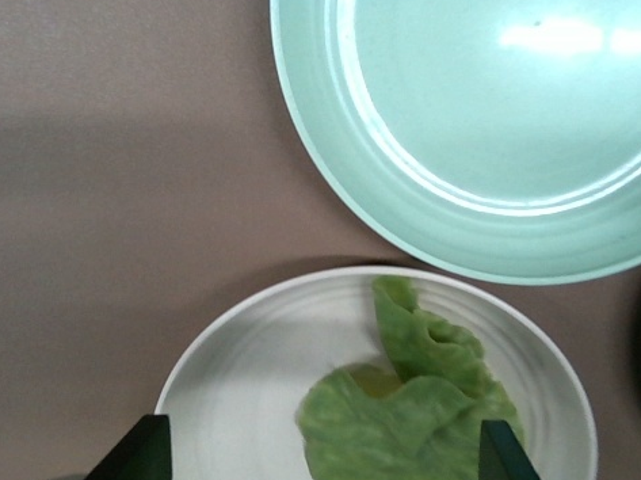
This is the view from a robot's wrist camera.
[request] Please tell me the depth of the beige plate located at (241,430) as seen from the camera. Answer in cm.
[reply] 25.2 cm
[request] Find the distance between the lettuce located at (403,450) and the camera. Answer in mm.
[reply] 239 mm
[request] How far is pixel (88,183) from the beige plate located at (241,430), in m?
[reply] 0.132 m
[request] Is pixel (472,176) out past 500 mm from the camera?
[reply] no
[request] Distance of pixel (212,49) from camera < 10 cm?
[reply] no
